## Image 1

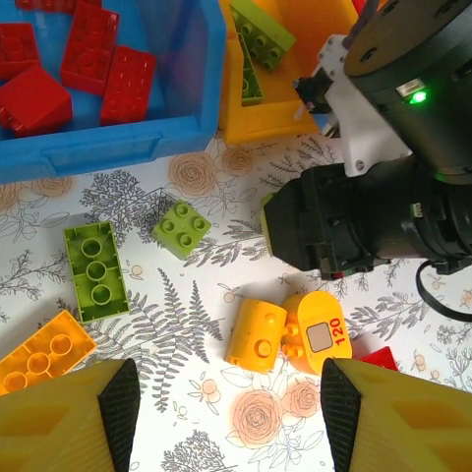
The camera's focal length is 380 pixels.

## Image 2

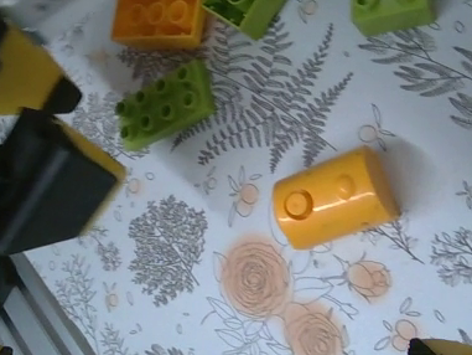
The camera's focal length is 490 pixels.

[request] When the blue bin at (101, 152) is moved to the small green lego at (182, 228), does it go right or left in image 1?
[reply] right
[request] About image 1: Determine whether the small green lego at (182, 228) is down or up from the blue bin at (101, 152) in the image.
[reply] down
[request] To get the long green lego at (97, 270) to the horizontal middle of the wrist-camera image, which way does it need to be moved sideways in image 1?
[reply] right
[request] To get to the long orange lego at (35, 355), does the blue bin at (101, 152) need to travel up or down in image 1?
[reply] down
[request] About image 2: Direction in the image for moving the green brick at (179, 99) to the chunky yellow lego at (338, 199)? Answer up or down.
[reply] down
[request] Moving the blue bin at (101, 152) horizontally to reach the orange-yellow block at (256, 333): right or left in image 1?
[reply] right
